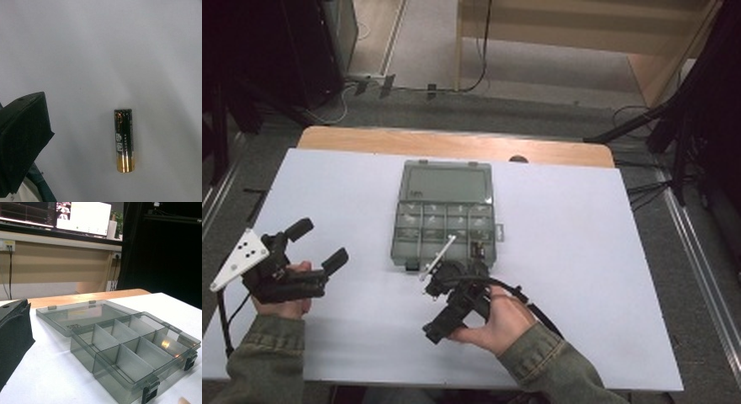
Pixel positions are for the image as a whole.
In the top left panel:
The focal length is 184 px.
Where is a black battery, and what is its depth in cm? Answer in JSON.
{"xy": [124, 141], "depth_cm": 13.9}
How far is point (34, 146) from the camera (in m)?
0.075
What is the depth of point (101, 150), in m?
0.154
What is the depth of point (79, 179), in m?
0.156
